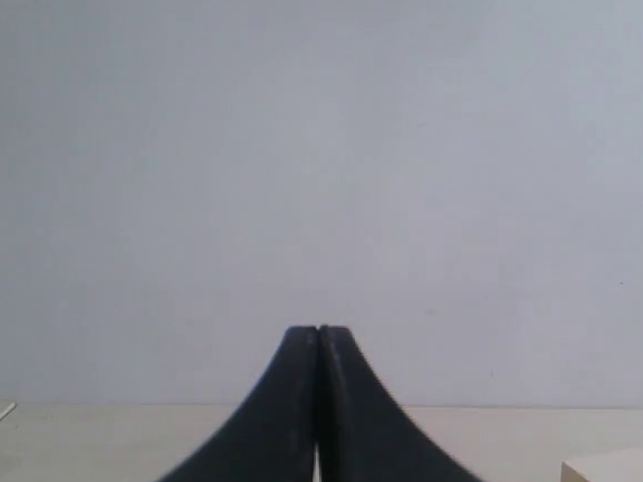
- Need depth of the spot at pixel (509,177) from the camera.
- 0.64m.
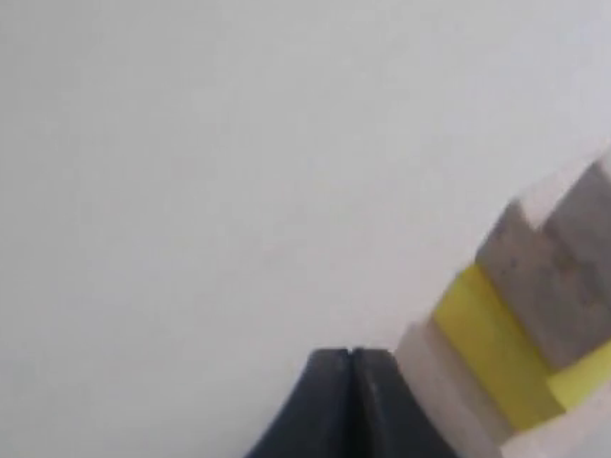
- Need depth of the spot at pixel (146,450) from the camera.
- 0.36m.
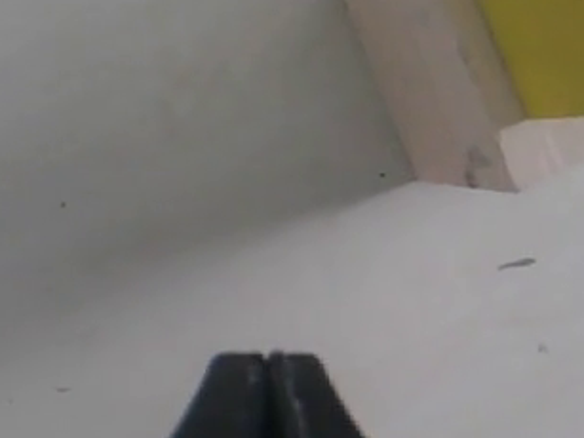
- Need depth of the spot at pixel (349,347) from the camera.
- 0.33m.
